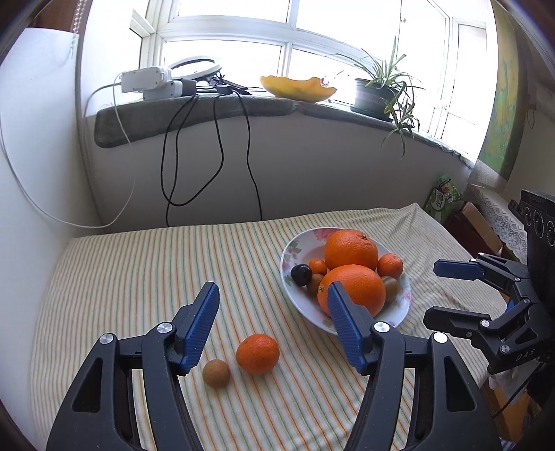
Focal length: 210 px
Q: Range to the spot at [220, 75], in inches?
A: 18.4 in
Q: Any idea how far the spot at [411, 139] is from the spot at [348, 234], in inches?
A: 21.1 in
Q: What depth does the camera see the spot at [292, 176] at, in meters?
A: 0.496 m
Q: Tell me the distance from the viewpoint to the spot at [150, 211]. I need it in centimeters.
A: 41.3 cm
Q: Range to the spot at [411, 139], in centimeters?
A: 53.2 cm
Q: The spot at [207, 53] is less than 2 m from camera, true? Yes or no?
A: yes
